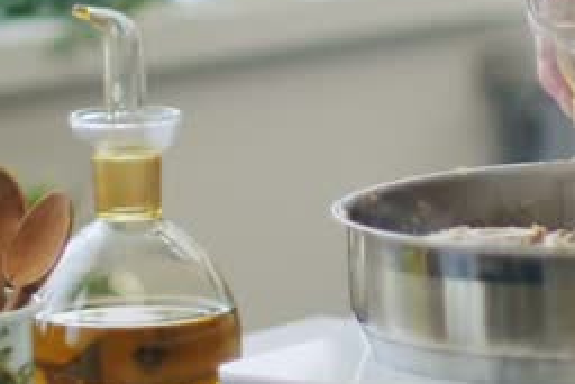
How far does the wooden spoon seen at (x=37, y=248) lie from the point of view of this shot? Roughly 1.47 meters
